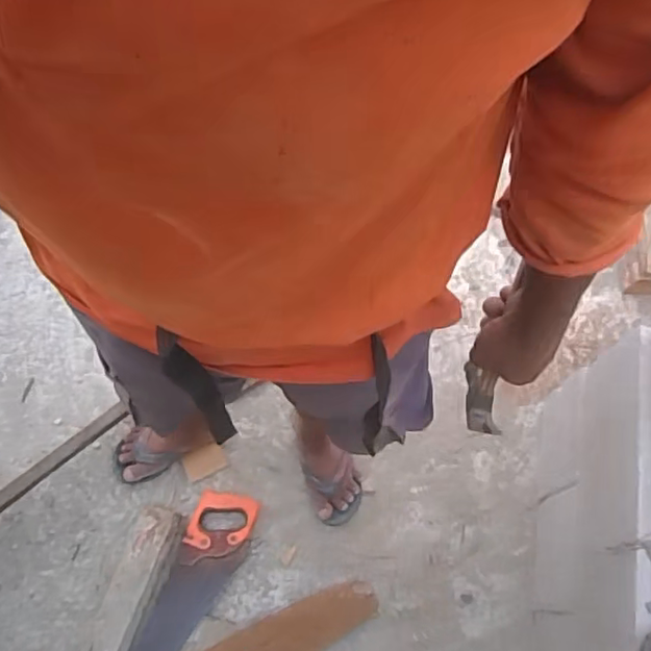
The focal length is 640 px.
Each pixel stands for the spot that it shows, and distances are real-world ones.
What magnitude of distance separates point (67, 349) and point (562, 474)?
0.968m

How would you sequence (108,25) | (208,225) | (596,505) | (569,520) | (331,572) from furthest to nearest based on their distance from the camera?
(331,572)
(569,520)
(596,505)
(208,225)
(108,25)

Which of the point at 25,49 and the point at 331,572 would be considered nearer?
the point at 25,49

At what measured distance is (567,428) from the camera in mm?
1098

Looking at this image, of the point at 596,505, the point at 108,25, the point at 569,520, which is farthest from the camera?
the point at 569,520

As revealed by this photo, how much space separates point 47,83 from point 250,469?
1.053 meters

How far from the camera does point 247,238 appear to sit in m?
0.253

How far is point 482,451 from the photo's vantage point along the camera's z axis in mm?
1217

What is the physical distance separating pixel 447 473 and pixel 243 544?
1.341 feet

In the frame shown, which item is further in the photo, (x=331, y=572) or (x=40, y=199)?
(x=331, y=572)

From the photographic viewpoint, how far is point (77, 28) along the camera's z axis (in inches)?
6.21

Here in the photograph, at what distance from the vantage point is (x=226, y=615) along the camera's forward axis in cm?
107.8

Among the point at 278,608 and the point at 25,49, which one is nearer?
the point at 25,49

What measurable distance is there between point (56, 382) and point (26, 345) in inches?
4.23

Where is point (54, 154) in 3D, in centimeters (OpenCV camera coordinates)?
(-9.4, -5.8, 22.4)

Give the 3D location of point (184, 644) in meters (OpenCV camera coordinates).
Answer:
(-0.248, 0.562, 1.055)

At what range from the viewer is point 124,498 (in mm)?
1151

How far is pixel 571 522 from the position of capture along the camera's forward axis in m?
0.986

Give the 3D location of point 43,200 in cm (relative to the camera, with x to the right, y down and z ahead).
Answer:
(-11.5, -5.0, 26.3)

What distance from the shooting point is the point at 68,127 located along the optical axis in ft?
0.673

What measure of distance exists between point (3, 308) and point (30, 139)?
1226 millimetres

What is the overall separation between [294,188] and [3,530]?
115.0cm

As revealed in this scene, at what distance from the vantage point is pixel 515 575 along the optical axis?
1.113 meters
